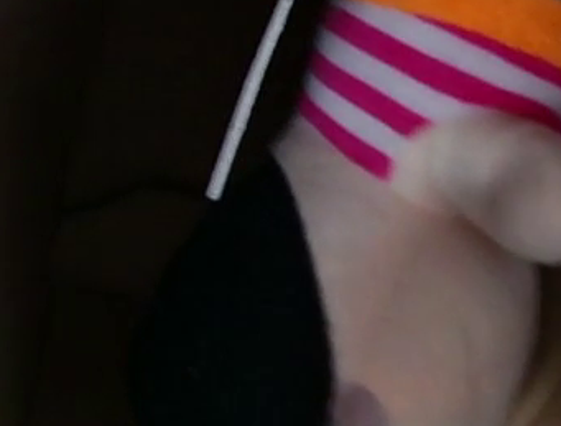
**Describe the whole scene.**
The right side is filled by a pale, skin-toned form with a pink and white striped section and orange at the top. A rounded black shape sits beside it, with a thin white stick-like piece above. The left side is very dark, with little detail visible.

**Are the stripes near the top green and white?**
No, they're pink and white.

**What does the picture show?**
A blurry close-up of a pale, skin-toned object with pink and white stripes and an orange edge, beside a rounded black shape and a thin white stick-like piece.

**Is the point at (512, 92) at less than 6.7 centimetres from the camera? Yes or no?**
no

